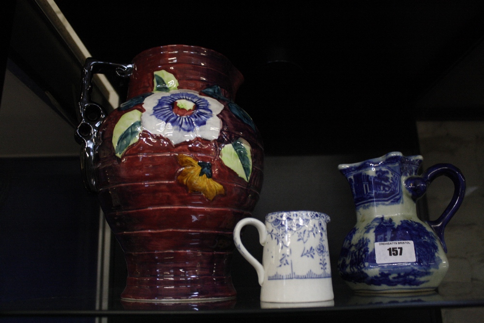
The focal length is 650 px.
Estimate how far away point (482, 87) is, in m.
0.827
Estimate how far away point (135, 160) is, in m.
0.638
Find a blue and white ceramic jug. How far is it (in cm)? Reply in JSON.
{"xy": [395, 225], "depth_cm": 69.0}
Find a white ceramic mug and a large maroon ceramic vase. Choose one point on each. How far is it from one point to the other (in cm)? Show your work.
White ceramic mug: pixel (291, 256), depth: about 62.3 cm
Large maroon ceramic vase: pixel (173, 171), depth: about 63.3 cm
Offset across the image: about 14.0 cm
Depth offset = 63.3 - 62.3 = 1.0 cm
Distance = sqrt(offset across the image^2 + depth offset^2) = sqrt(14.0^2 + 1.0^2) = 14.0 cm
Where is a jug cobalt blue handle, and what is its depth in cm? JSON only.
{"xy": [455, 202], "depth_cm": 71.6}
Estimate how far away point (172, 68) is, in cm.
71.3
